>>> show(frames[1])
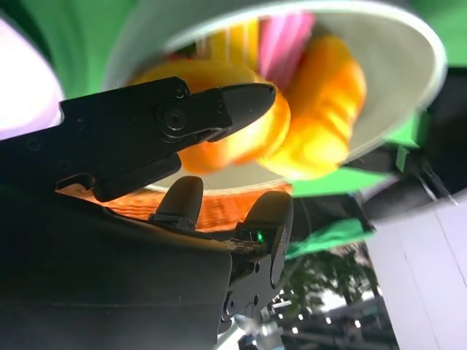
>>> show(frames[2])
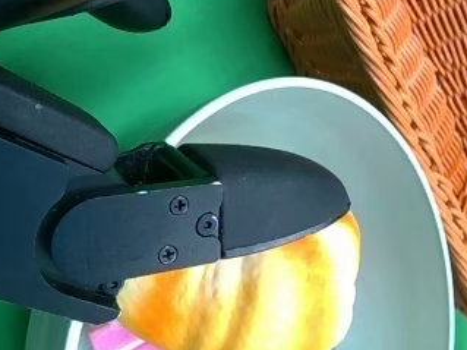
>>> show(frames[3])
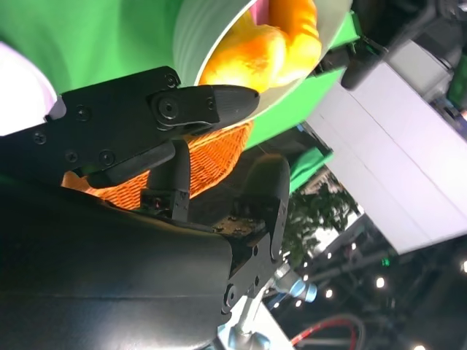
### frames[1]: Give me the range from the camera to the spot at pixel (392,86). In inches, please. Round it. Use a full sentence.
The distance from the camera to the spot at pixel (392,86) is 7 inches.

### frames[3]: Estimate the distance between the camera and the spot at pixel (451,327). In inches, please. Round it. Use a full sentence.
The spot at pixel (451,327) is at a depth of 121 inches.

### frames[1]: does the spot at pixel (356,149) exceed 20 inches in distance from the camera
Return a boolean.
False

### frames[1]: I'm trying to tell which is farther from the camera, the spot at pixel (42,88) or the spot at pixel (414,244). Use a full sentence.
Measured from the camera, the farther of the spot at pixel (42,88) and the spot at pixel (414,244) is the spot at pixel (414,244).

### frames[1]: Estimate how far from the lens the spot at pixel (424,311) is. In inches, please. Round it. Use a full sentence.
The scene depth at the spot at pixel (424,311) is 80 inches.

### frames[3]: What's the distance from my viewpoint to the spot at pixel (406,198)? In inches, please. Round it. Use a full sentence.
The spot at pixel (406,198) lies at roughly 89 inches from the camera.

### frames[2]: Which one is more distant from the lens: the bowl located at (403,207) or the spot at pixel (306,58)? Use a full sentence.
Out of the bowl located at (403,207) and the spot at pixel (306,58), the one further from the camera is the spot at pixel (306,58).

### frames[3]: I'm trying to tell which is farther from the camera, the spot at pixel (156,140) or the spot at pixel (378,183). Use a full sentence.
Comparing the spot at pixel (156,140) with the spot at pixel (378,183), the object at greater depth is the spot at pixel (378,183).

